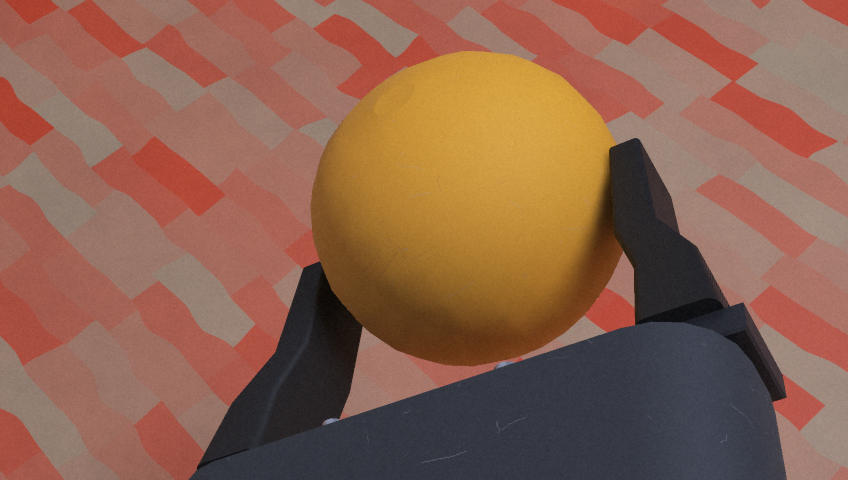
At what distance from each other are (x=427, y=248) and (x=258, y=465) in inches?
2.00

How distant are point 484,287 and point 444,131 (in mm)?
30

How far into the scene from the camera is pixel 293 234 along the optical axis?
0.51 meters

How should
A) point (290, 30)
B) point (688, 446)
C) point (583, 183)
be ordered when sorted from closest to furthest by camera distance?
point (688, 446) → point (583, 183) → point (290, 30)

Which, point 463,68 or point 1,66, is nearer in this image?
point 463,68

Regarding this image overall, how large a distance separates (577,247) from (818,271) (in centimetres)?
28.2

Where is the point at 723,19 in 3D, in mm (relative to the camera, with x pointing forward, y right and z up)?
(574, 144, 106)

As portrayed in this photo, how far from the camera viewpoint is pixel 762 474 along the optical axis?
6.49 inches

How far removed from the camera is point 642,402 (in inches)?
6.66

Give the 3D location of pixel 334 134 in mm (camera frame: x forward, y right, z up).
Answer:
(250, -19, 22)

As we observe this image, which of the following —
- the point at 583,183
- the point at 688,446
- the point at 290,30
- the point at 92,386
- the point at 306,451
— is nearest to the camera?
the point at 688,446

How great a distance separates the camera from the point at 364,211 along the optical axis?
9.02 inches

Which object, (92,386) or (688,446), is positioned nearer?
(688,446)

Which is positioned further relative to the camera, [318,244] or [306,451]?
[318,244]

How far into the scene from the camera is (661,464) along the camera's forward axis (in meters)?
0.16

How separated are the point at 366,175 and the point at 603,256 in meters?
0.05

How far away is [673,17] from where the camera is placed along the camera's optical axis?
578 millimetres

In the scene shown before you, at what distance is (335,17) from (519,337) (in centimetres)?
39.2

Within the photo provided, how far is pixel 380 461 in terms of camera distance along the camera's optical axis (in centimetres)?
18.9

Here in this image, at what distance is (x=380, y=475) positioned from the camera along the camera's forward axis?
18.6 centimetres

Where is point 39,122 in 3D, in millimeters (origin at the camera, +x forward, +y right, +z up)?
(570, -184, 56)

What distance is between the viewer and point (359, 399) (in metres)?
0.46

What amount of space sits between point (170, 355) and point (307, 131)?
0.13 m
